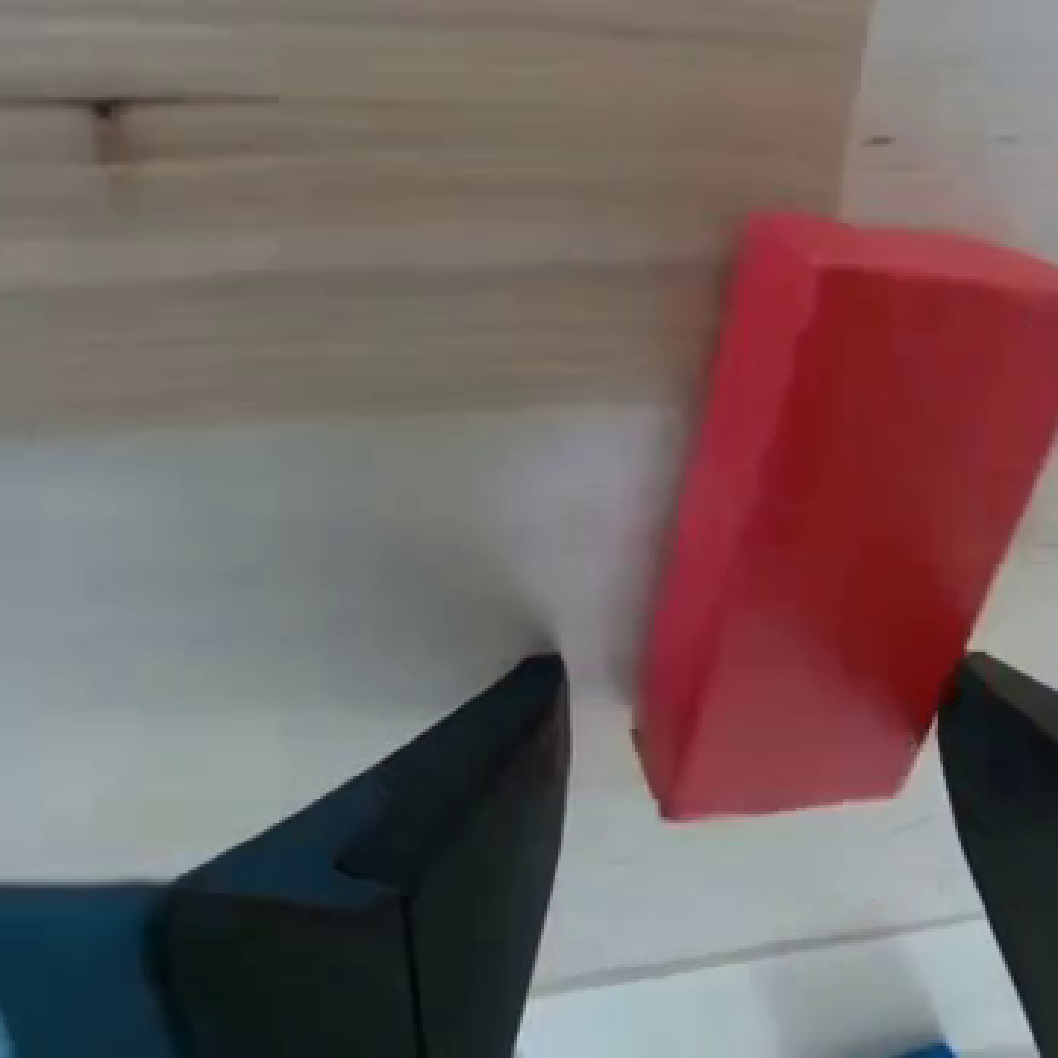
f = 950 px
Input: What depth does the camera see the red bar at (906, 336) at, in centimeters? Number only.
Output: 8
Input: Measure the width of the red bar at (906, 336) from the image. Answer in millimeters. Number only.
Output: 31
